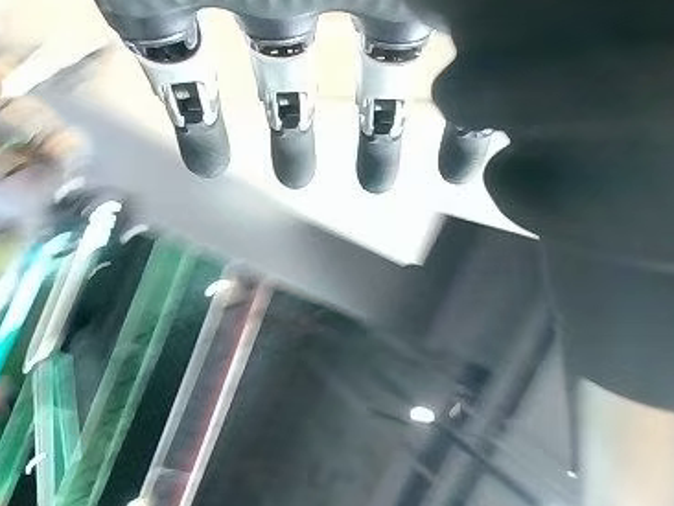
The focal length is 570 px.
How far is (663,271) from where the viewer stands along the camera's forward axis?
0.07 metres

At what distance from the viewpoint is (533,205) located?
0.239ft

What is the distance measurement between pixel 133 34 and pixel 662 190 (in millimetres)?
95

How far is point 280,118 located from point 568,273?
0.15 metres

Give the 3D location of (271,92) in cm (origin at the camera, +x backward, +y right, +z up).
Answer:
(-18.4, -2.0, 5.0)

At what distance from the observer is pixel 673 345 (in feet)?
0.25

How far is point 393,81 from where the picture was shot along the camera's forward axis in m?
0.14

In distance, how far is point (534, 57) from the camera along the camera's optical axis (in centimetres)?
6.7

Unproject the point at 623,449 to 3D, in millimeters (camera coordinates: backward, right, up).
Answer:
(-109, 55, -38)

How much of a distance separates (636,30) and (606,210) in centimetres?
1.9

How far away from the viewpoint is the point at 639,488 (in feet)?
0.47

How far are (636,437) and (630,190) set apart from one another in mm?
56

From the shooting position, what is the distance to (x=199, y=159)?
0.22 meters

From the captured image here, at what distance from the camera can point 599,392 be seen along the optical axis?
8.7 centimetres

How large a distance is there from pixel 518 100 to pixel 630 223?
1.9 centimetres

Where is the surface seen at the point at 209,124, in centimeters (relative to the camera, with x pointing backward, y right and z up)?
(-17.7, -3.9, 3.9)

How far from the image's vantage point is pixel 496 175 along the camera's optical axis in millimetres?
84
